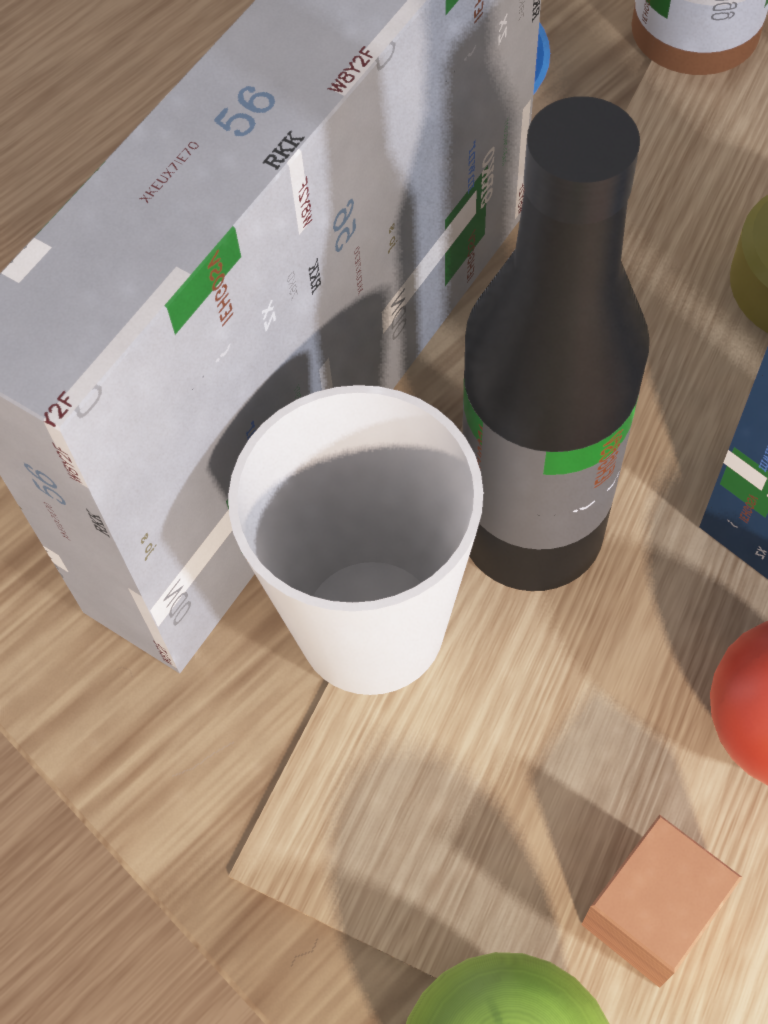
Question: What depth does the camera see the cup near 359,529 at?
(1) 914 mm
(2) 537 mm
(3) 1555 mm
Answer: 2

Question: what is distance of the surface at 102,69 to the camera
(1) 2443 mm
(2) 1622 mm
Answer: 2

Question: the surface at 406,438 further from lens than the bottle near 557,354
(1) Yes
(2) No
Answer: 1

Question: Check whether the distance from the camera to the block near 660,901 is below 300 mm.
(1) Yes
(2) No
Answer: 2

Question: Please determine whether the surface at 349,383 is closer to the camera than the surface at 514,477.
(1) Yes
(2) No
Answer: 2

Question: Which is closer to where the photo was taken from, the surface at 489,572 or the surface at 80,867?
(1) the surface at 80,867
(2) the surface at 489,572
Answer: 2

